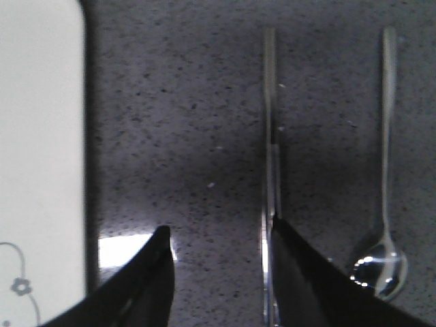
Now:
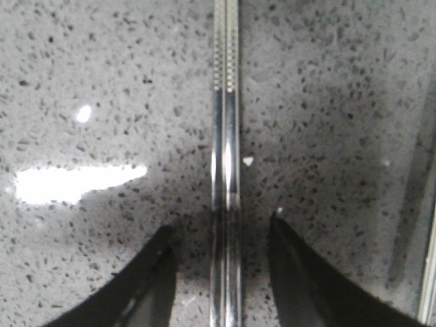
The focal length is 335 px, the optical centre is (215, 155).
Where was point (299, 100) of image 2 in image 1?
[305, 94]
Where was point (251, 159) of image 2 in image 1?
[282, 126]
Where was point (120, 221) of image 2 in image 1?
[211, 164]
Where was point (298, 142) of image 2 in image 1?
[306, 116]
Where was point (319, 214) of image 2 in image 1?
[322, 156]
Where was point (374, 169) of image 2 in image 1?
[348, 130]
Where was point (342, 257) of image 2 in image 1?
[337, 182]
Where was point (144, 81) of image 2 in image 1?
[224, 87]
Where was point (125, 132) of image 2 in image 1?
[214, 114]
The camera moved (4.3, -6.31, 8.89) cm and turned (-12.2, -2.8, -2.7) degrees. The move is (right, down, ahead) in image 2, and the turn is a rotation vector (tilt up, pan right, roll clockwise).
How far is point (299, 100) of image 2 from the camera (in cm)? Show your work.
Match in image 1: (305, 94)
Lens distortion: small
With the camera's turn undone = (305, 94) rotated by (12.2, 2.8, 2.7) degrees = (334, 20)
Disparity in y = 20 - 100 = -80 px
Pixels from centre = 20 - 155 = -135 px
Depth = (focal length * move down - pixels from centre * move ahead) / disparity = (335 * (-6.31) - (-135) * 8.89) / (-80) = (-2113.85 - (-1200.15)) / (-80) = -913.7 / (-80) = 11.4 cm
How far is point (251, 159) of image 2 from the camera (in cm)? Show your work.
Match in image 1: (282, 126)
Lens distortion: small
With the camera's turn undone = (282, 126) rotated by (12.2, 2.8, 2.7) degrees = (306, 55)
Disparity in y = 55 - 159 = -104 px
Pixels from centre = 55 - 155 = -100 px
Depth = (focal length * move down - pixels from centre * move ahead) / disparity = (335 * (-6.31) - (-100) * 8.89) / (-104) = (-2113.85 - (-889)) / (-104) = -1224.85 / (-104) = 11.8 cm
